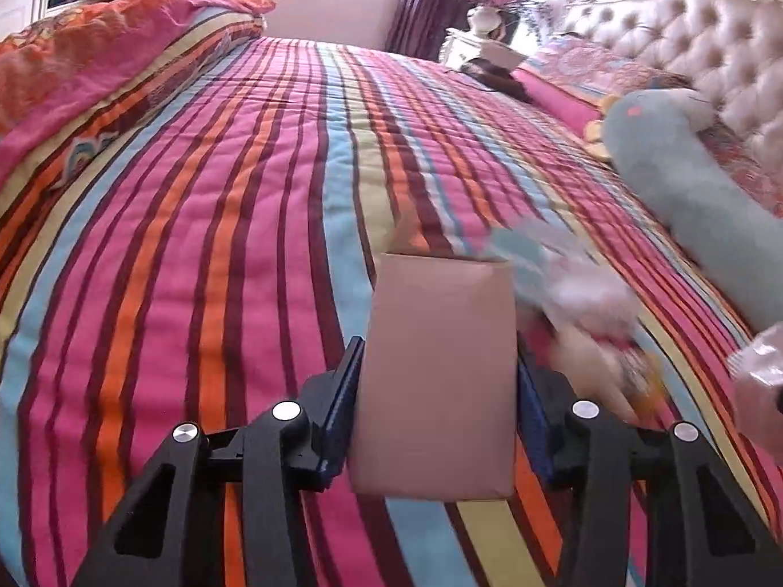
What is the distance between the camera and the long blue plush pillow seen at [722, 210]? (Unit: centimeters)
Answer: About 51.2 centimeters from the camera.
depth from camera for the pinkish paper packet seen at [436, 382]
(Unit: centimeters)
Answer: The camera is 9.4 centimeters from the pinkish paper packet seen at [436, 382].
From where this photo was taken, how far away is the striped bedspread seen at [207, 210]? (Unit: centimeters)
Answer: 26.2 centimeters or so.
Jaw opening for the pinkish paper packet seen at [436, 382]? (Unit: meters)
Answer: Maybe 0.044 meters.
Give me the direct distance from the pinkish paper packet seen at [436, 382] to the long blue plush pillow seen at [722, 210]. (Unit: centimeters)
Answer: About 71.5 centimeters apart.
